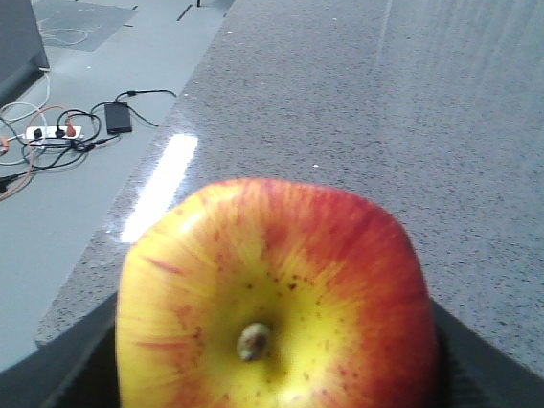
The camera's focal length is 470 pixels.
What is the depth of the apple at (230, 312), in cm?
9.0
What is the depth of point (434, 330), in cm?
9.4
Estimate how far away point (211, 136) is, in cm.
53.6
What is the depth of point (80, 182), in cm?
175.7
